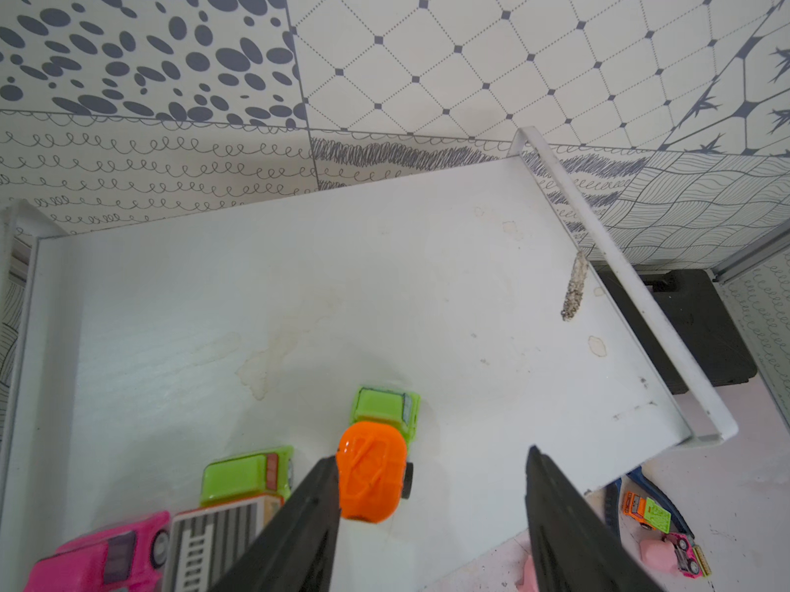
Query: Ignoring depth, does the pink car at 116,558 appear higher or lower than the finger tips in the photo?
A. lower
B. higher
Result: A. lower
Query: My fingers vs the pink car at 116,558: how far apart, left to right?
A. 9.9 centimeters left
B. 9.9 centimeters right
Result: A. 9.9 centimeters left
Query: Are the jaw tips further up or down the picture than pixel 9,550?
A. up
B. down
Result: A. up
